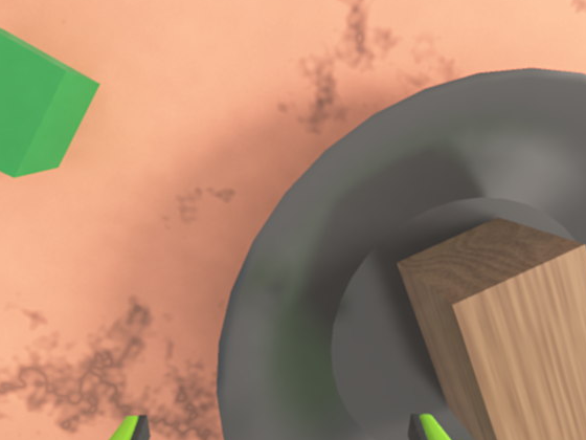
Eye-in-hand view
Query: Looking at this photo, what's the depth of the plate at (377, 206), in inches?
Result: 5.4 inches.
Query: Looking at this photo, what's the depth of the block at (517, 342), in inches?
Result: 4.6 inches.
Query: Looking at this photo, what's the depth of the spot at (404, 358), in inches?
Result: 6.1 inches.
Query: Looking at this photo, what's the depth of the spot at (429, 46), in inches?
Result: 5.4 inches.
Query: Looking at this photo, what's the depth of the spot at (121, 326), in inches?
Result: 5.5 inches.
Query: Looking at this photo, what's the depth of the spot at (210, 160), in inches?
Result: 5.3 inches.
Query: From the camera, how far is the spot at (174, 146), in inches?
Result: 5.2 inches.
Query: From the camera, how far is the spot at (147, 249), in inches?
Result: 5.4 inches.
